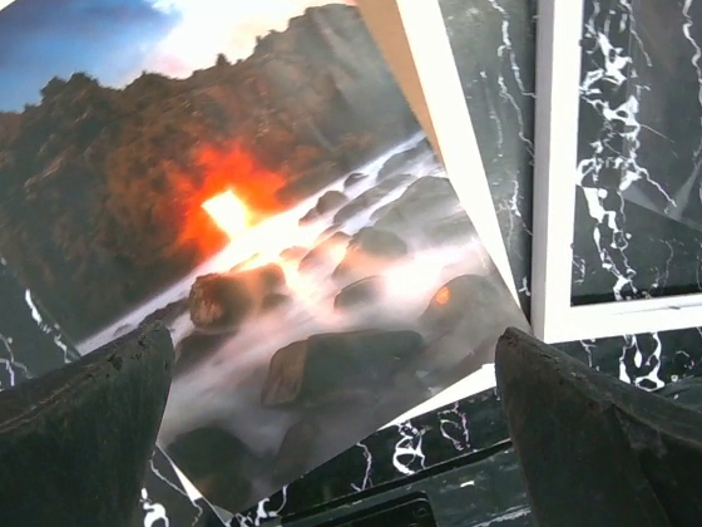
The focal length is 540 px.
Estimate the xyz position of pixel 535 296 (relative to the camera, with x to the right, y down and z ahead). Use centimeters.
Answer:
(14.4, 2.6, 42.5)

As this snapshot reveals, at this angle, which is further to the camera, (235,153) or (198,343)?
(198,343)

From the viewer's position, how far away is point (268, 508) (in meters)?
0.455

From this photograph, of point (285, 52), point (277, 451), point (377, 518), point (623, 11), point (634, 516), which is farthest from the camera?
point (377, 518)

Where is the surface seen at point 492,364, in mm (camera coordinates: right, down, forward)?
(114, 81, 439)

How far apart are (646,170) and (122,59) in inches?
15.25

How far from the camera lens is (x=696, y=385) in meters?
0.480

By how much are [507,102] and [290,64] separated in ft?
0.514

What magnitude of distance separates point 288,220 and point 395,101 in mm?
112

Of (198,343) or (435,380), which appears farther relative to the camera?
(435,380)

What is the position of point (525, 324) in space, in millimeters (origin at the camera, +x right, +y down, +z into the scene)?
(139, 48, 433)

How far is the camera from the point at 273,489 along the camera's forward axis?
447 millimetres

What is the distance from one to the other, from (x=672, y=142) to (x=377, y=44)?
23.9 cm

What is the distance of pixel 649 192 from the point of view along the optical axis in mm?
424

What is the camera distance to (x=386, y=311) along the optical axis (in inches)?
16.46

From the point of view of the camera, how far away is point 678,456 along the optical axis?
0.070 m

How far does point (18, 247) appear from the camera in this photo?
372 mm

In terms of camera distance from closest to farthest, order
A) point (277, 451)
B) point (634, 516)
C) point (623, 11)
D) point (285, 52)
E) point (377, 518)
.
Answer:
point (634, 516) → point (285, 52) → point (623, 11) → point (277, 451) → point (377, 518)

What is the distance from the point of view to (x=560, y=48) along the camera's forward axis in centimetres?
37.0

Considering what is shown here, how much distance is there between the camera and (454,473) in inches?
18.65

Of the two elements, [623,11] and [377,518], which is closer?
[623,11]

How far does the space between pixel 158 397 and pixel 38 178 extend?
292 millimetres

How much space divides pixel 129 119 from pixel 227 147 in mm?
67
